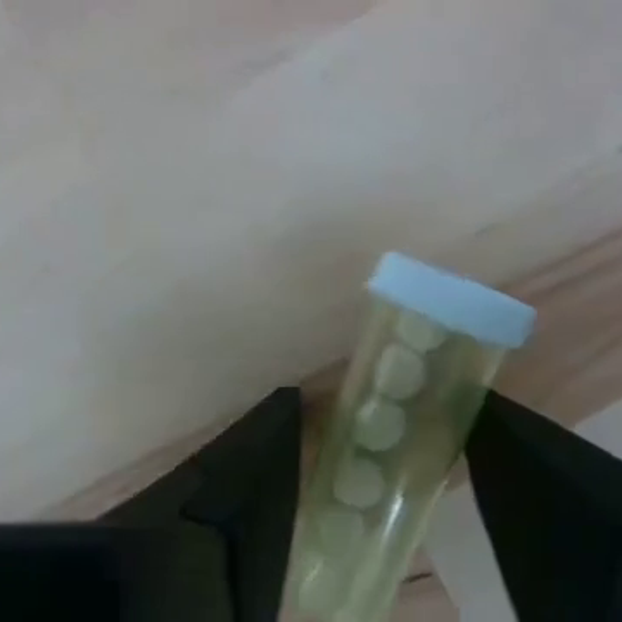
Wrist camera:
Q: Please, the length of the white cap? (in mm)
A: 27 mm
